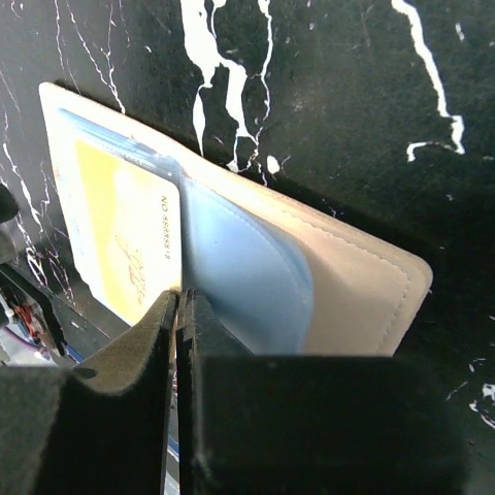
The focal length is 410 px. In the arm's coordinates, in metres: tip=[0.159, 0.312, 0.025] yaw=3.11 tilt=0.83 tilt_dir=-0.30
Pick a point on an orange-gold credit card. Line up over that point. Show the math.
Orange-gold credit card: at (133, 205)
Spot straight below the gripper: (200, 283)
Gap right in the image ≈ -0.024 m
Gap up in the image ≈ 0.028 m
Image right, in the arm's axes = (cos(yaw), sin(yaw)) = (cos(3.11), sin(3.11)) = (-1.000, 0.032)
Image up, in the arm's axes = (-sin(yaw), cos(yaw)) = (-0.032, -1.000)
Move = gap right × image right + gap up × image up = -0.024 × (-1.000, 0.032) + 0.028 × (-0.032, -1.000) = (0.023, -0.029) m
Goal = tip + move = (0.159, 0.312) + (0.023, -0.029) = (0.182, 0.283) m
Length of the move = √(0.023² + (-0.029)²) = 0.037 m
Lined up before moving (within 0.02 m)? 0.037 ≥ 0.02, so no
